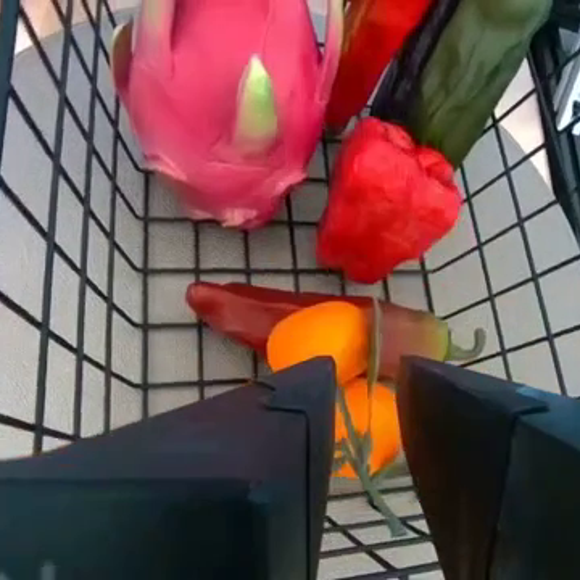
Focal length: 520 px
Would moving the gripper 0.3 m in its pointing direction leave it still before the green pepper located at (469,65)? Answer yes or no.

No

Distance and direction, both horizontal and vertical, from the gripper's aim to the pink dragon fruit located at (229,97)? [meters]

0.047 to the left / 0.059 up

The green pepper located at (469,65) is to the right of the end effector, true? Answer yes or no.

Yes

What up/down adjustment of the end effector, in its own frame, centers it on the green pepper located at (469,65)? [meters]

0.074 up

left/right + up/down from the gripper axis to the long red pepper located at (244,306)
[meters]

0.045 to the left / 0.029 down

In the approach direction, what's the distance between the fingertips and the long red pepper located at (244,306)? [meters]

0.120

